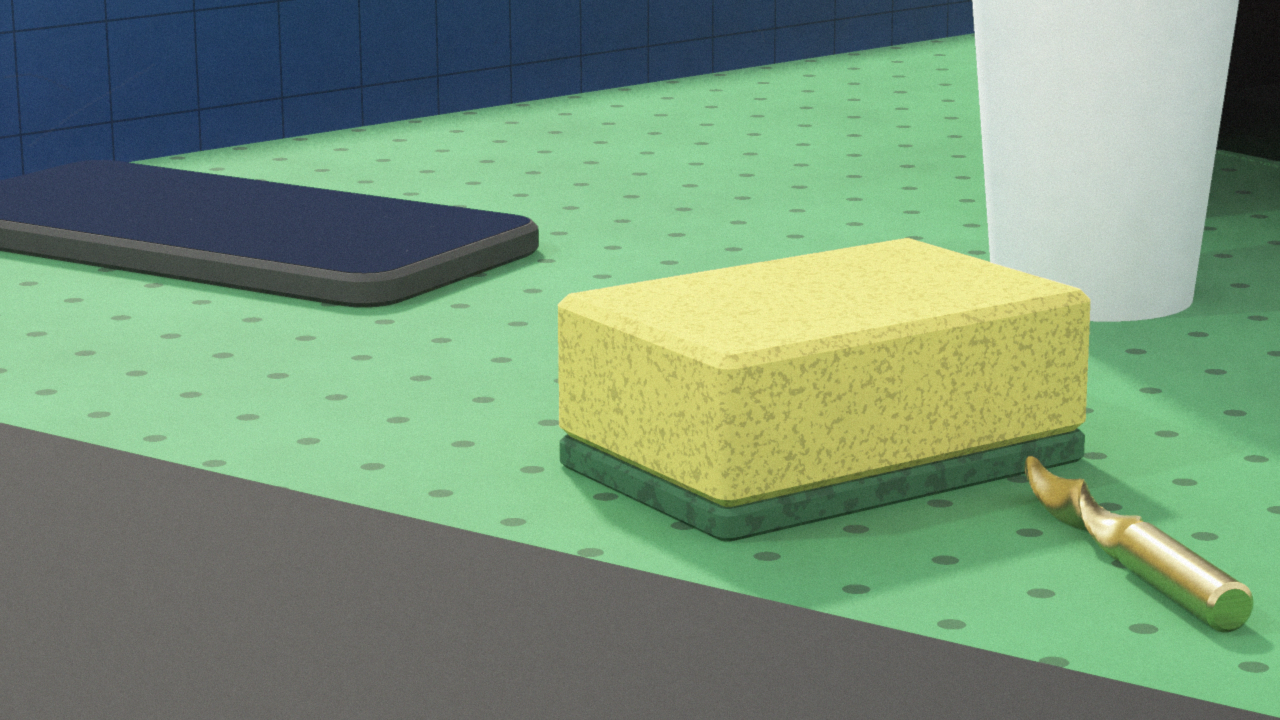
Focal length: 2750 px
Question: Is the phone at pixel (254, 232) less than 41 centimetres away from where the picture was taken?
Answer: no

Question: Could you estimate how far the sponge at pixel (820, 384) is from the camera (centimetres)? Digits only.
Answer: 48.4

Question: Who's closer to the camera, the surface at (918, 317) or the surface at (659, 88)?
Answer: surface at (918, 317)

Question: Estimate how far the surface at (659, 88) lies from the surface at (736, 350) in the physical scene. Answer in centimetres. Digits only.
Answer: 45.3

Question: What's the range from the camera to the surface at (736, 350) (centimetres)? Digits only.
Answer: 47.6

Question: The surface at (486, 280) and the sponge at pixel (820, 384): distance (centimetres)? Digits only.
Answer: 19.5

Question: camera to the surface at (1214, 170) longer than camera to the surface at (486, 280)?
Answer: yes

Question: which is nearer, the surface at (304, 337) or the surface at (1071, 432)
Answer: surface at (1071, 432)

